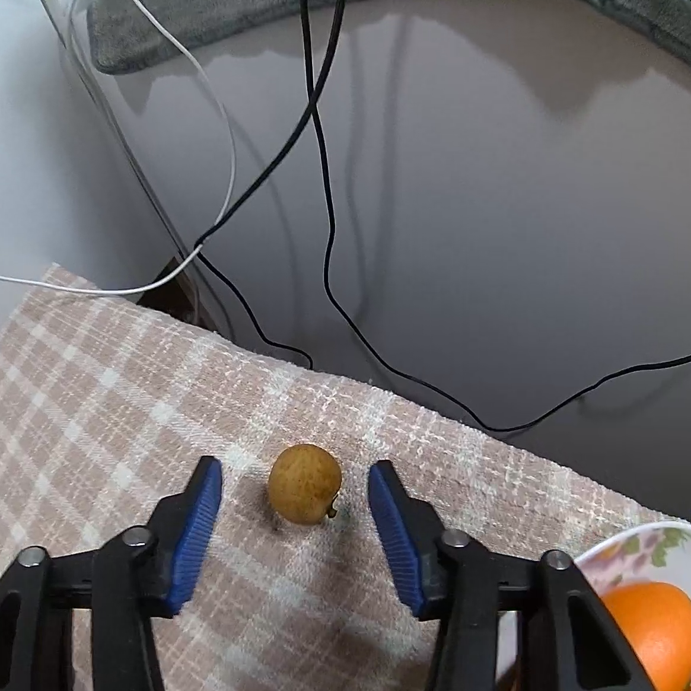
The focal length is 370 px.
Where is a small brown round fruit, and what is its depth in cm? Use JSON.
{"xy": [305, 484], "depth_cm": 12.1}
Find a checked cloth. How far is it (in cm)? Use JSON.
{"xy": [82, 427], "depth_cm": 17.7}
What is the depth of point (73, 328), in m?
0.215
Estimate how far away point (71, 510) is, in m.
0.156
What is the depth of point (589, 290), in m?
0.181
